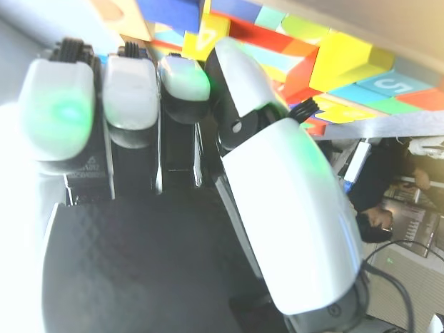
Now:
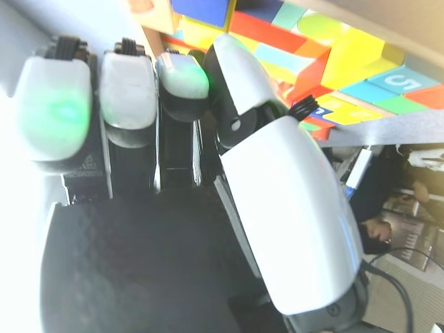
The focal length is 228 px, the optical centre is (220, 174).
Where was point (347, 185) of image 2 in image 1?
[346, 179]
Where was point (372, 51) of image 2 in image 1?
[359, 55]
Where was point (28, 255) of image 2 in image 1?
[27, 261]
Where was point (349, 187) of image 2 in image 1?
[347, 181]
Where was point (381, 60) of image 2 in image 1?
[368, 65]
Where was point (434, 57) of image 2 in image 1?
[425, 60]
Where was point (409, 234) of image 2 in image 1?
[410, 221]
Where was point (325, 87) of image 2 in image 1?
[314, 89]
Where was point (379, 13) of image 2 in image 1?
[364, 15]
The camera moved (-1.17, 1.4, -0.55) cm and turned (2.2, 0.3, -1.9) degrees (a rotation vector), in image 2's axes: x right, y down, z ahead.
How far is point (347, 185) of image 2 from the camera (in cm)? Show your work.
Same point in image 1: (346, 179)
Lens distortion: small
Without the rotation = (346, 179) rotated by (-2.2, -0.3, 1.9) degrees = (344, 192)
Shift in y = 192 - 185 = 7 px, too small to triangulate
Depth by eye ≈ 50.4 cm
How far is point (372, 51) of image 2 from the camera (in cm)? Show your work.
Same point in image 1: (359, 55)
Lens distortion: too large to triangulate
Depth by eye ≈ 12.5 cm
